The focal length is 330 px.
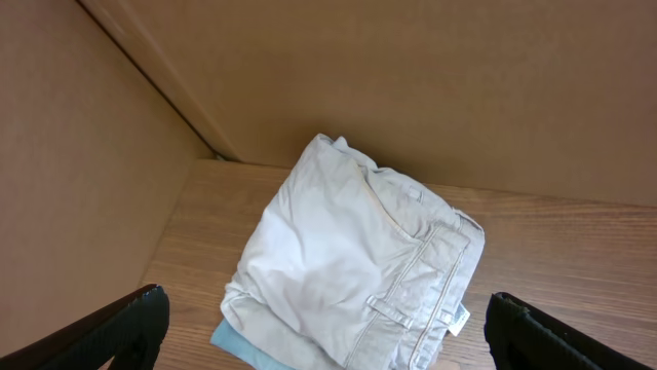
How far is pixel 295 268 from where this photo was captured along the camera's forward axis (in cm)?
42.8

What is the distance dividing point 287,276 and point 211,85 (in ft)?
0.838

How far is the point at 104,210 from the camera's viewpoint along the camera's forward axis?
0.444 metres

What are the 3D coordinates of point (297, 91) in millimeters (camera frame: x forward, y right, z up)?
(390, -38, 110)

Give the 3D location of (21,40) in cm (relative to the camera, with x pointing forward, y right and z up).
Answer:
(32.2, -30.0, 14.2)

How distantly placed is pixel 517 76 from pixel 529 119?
6.9cm

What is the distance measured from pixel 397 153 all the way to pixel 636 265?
13.99 inches

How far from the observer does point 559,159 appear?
0.412 meters

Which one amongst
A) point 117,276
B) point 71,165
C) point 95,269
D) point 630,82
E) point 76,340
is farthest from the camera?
point 117,276

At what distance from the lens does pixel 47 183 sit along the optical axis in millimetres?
366

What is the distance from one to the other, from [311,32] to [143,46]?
21.2 cm

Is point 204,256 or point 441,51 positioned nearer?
point 441,51

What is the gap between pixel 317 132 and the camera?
1.514 ft

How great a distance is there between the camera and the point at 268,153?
1.813 ft

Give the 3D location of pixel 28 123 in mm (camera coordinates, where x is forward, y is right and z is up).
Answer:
(339, -309, 64)

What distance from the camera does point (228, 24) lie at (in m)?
0.317

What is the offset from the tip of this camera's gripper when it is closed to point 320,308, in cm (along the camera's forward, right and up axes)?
(29.2, -0.9, -10.8)

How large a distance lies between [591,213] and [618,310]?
13.7 centimetres

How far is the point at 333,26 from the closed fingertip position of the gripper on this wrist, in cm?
26.8

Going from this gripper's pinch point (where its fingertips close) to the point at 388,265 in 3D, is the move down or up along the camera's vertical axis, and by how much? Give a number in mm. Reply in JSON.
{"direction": "down", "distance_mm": 65}

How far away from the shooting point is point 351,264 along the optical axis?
42.7 centimetres

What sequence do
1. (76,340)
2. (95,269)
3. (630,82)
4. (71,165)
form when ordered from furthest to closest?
(95,269)
(71,165)
(630,82)
(76,340)

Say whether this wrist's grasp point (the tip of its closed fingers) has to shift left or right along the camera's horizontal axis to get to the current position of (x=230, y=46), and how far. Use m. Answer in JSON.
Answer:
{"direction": "left", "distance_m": 0.101}

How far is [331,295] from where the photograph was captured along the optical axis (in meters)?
0.402

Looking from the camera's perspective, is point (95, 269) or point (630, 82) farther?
point (95, 269)

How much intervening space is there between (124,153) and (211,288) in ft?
0.754
